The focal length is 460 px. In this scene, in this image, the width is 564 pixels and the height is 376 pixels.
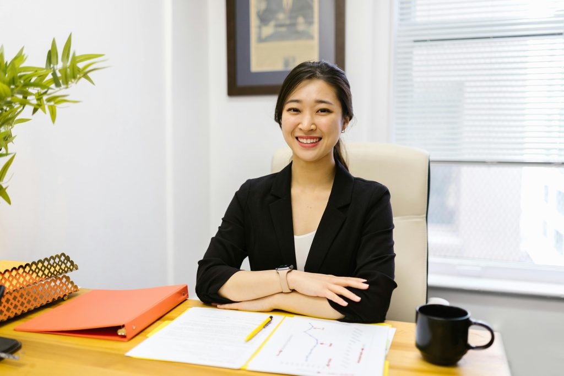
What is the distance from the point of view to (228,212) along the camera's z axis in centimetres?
137

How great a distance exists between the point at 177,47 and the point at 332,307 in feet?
4.92

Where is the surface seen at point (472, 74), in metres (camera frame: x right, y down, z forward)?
(0.89, -0.53, 2.15)

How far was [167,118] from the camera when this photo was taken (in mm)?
2041

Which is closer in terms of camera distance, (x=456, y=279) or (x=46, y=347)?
(x=46, y=347)

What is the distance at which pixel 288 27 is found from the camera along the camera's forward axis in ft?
7.34

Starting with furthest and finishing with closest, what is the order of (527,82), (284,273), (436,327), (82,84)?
(527,82)
(82,84)
(284,273)
(436,327)

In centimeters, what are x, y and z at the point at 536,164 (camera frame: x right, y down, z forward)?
(115, -10, 210)

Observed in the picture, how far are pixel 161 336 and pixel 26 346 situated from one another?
24 cm

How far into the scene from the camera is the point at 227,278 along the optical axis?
1.14m

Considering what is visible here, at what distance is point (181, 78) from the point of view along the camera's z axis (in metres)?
2.12

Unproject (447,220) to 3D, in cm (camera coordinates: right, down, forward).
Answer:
(81, 16, 226)

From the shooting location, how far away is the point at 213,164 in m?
2.45

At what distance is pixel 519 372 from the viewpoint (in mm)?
2029

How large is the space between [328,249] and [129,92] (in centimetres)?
103

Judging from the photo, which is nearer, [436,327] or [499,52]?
[436,327]

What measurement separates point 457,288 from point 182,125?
1.45 m

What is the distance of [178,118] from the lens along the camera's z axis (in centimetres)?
210

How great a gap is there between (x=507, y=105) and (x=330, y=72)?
120cm

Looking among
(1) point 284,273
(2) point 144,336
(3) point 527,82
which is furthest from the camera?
(3) point 527,82

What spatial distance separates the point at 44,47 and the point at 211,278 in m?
0.87

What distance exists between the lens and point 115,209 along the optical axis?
5.63 feet

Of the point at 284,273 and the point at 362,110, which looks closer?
the point at 284,273
